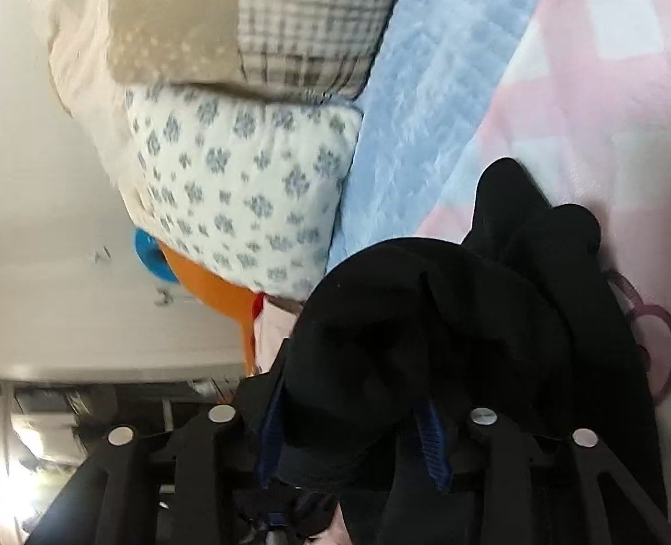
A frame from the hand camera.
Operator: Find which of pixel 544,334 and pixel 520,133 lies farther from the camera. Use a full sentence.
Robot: Between pixel 544,334 and pixel 520,133, the greater distance from the camera belongs to pixel 520,133.
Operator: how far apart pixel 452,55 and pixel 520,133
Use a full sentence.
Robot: The real-world distance between pixel 452,55 and pixel 520,133 is approximately 10.3 cm.
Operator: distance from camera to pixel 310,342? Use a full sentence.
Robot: Pixel 310,342 lies at roughly 8.9 cm from the camera.
